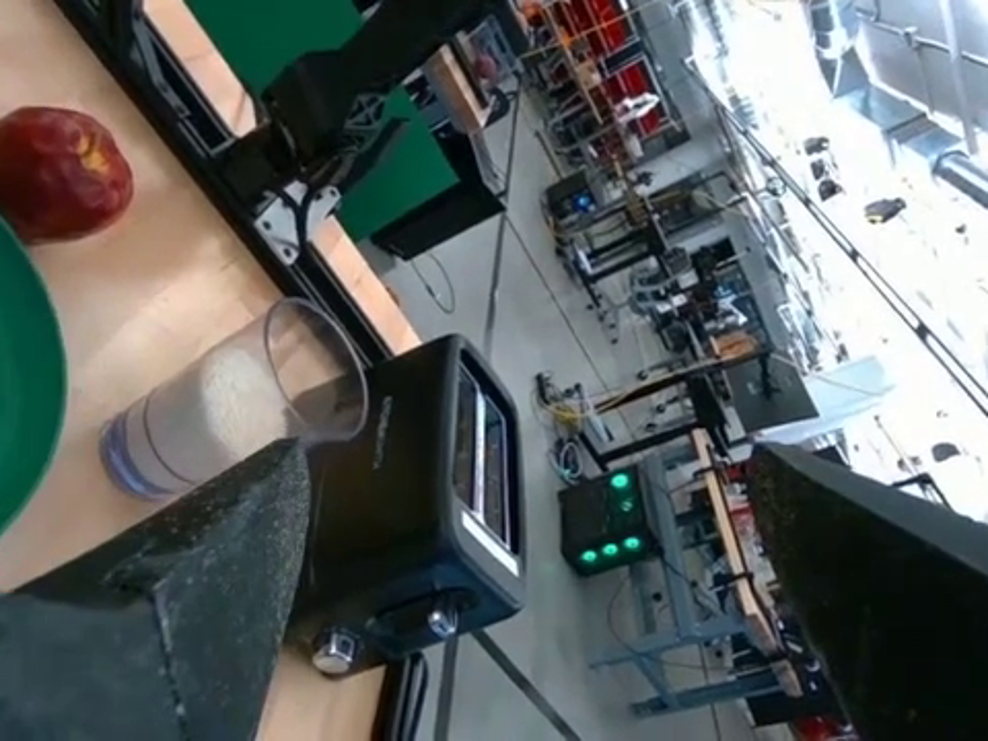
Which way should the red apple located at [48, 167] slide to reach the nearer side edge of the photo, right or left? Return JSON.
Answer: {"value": "left"}
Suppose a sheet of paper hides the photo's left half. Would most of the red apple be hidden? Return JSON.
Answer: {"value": "yes"}
